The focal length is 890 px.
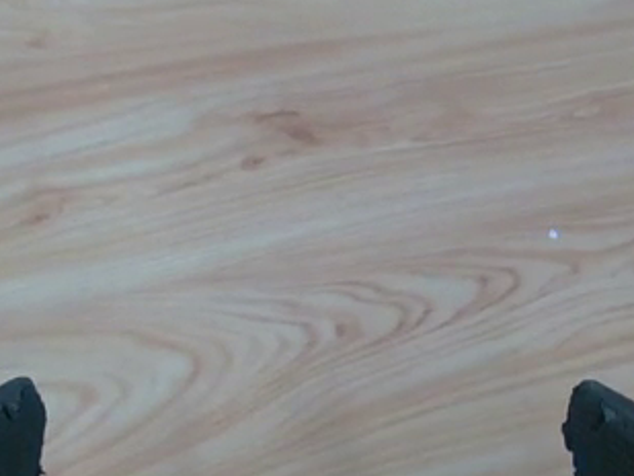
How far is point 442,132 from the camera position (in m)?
0.31

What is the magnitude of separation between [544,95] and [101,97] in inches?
6.32

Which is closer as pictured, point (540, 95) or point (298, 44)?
point (540, 95)

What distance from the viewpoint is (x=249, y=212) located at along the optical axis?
0.961ft

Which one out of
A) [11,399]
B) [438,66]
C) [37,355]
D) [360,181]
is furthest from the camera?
[438,66]

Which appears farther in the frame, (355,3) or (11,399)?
(355,3)

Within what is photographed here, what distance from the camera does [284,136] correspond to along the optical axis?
12.30 inches

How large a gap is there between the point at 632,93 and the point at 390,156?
8.9cm

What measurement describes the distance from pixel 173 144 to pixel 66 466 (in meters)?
0.12

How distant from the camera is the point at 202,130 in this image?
316 millimetres

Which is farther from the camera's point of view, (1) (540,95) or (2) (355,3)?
(2) (355,3)

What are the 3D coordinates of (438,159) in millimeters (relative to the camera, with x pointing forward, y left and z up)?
(302, -41, 26)

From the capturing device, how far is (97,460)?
243 mm

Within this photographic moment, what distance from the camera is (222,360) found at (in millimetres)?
260

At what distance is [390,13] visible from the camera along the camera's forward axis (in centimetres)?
34.7

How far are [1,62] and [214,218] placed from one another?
0.12 metres

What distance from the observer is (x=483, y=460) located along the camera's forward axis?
0.24 m

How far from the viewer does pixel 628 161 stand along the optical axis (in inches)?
11.63

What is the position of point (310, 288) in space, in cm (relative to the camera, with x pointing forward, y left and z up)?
(27.3, 0.2, -1.6)

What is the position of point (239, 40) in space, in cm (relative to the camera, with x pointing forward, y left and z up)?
(34.4, 3.0, 7.6)

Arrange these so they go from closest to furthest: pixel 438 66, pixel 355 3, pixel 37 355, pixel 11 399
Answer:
1. pixel 11 399
2. pixel 37 355
3. pixel 438 66
4. pixel 355 3

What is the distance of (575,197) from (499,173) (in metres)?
0.03

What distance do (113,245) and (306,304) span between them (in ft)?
0.22
